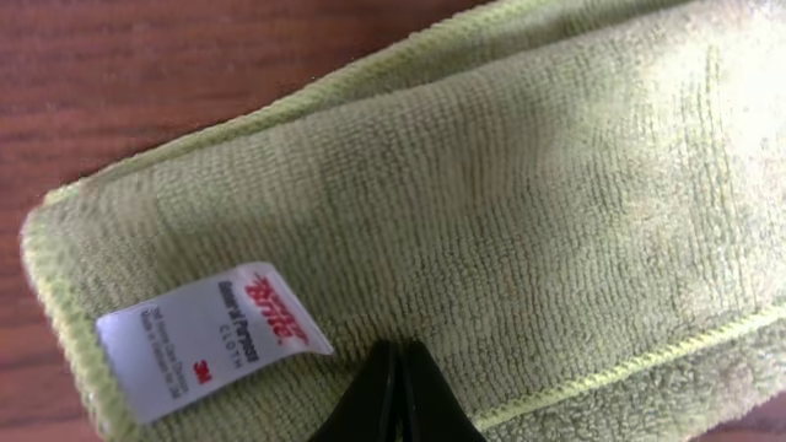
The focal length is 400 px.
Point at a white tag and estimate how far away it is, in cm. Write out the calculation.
Pixel: (210, 338)
Edge pixels: (115, 373), (300, 303)
Size in pixels = √((300 − 115)² + (373 − 303)²) = 198 px
Real size ≈ 4.1 cm
Distance from the camera = focal length × real size / size in pixels = 400 × 4.1 / 198 = 8.3 cm
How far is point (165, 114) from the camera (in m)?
0.094
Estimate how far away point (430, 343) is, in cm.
9.2
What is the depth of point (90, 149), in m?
0.092
